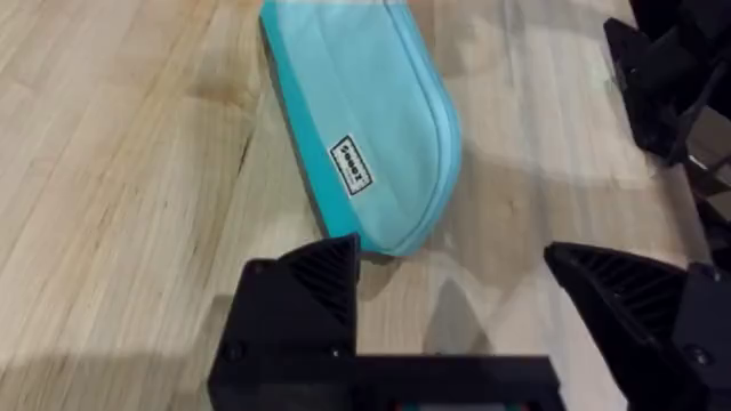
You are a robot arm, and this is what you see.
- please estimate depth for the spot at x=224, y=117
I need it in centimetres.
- approximately 27.4 centimetres
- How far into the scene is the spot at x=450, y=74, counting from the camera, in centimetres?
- approximately 37.4 centimetres
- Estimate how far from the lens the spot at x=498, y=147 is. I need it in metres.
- approximately 0.359 metres
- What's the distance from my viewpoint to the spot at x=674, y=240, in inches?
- approximately 15.7 inches
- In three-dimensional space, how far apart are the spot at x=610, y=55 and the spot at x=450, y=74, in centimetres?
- approximately 25.6 centimetres
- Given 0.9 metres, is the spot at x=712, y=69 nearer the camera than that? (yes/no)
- yes
